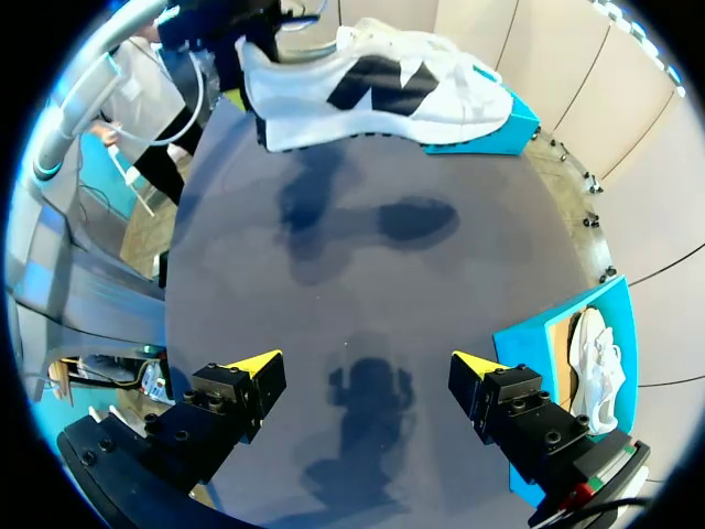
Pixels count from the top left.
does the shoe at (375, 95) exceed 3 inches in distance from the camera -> Yes.
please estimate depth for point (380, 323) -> Around 14.3 inches.
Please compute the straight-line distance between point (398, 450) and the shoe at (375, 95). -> Around 18.3 inches.
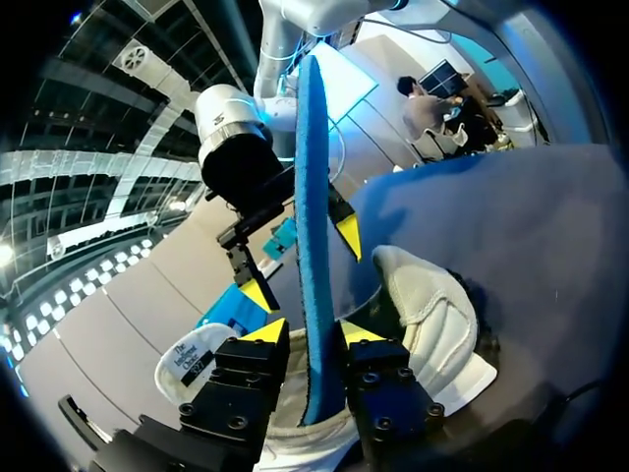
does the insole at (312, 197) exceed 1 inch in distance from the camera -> Yes.
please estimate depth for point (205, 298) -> Around 87.1 inches.
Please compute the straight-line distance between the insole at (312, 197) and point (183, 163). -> Around 307.7 inches.
